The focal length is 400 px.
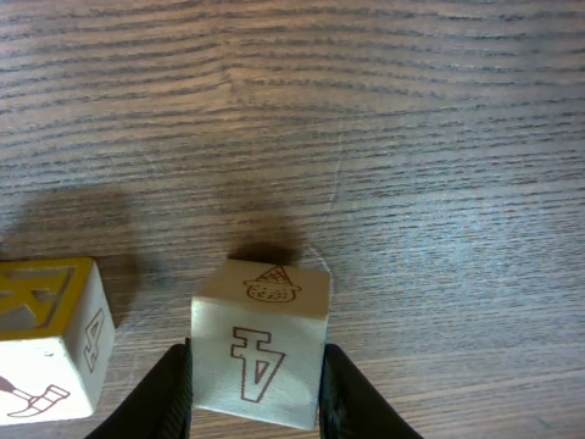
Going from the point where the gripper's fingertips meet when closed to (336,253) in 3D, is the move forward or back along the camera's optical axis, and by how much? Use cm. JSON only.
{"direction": "forward", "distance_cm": 2.5}

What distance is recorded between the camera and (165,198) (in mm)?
100

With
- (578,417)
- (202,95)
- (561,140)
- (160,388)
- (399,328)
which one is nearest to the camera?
(160,388)

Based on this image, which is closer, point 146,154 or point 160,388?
point 160,388

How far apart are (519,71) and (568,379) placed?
14.3 centimetres

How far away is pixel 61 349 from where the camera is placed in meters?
0.084

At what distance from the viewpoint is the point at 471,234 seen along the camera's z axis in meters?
0.125

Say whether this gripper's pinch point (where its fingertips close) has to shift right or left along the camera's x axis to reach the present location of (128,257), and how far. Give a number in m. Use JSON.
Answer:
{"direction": "left", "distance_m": 0.037}

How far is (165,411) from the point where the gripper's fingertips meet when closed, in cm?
3.2

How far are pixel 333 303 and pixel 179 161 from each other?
6.7cm

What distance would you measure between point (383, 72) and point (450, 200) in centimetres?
4.4

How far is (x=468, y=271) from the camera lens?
133 mm

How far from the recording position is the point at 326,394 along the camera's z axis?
0.086 m

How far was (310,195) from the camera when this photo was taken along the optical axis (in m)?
0.108

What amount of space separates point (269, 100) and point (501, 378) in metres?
0.150

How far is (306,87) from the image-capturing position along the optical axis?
92 mm

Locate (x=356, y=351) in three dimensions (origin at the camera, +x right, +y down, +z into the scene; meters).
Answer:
(0.023, 0.048, 0.145)

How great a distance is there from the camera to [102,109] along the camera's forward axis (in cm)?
8.6

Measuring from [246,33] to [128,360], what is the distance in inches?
4.24

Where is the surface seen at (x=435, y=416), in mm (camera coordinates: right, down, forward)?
(61, 85, 176)

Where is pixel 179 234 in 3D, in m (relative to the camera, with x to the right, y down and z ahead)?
(-0.031, 0.004, 0.107)

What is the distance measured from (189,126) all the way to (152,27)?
0.022 meters

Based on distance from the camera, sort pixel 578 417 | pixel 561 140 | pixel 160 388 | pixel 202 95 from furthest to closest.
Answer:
pixel 578 417 > pixel 561 140 > pixel 202 95 > pixel 160 388

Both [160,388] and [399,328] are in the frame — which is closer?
[160,388]

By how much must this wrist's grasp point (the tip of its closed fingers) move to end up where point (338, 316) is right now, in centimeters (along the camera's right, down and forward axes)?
(2.4, -0.2, 3.9)

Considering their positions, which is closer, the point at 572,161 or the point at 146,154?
the point at 146,154

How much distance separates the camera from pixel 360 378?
2.98 inches
